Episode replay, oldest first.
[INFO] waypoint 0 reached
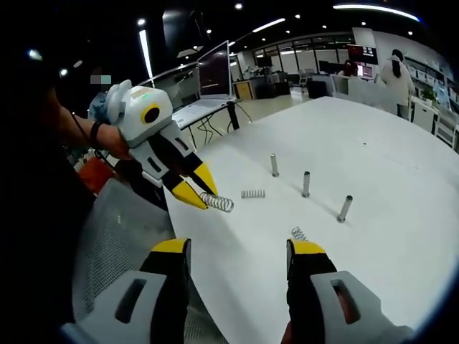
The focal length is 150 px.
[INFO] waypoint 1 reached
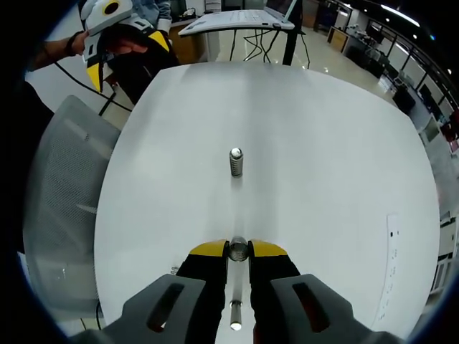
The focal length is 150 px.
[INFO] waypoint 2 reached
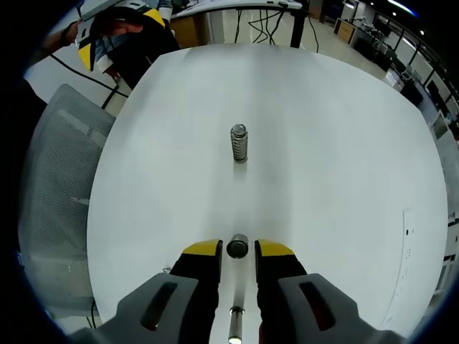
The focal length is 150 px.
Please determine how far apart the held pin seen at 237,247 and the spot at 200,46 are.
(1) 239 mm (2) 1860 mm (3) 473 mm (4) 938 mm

(3) 473 mm

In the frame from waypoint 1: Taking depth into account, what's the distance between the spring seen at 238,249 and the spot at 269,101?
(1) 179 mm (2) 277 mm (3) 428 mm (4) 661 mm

(2) 277 mm

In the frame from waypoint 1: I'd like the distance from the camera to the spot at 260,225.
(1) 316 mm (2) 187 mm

(2) 187 mm

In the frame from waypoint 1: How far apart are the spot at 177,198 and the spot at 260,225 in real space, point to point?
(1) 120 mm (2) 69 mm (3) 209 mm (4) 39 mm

(1) 120 mm

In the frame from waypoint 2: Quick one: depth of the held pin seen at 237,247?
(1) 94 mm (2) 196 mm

(1) 94 mm

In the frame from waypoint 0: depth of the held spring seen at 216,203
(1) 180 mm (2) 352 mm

(1) 180 mm

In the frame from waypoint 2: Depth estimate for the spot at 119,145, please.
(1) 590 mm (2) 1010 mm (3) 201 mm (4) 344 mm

(3) 201 mm

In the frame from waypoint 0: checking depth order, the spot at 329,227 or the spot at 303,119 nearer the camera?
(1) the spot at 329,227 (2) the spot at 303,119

(1) the spot at 329,227

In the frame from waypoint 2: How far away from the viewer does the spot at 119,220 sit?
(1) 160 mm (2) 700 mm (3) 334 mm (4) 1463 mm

(1) 160 mm

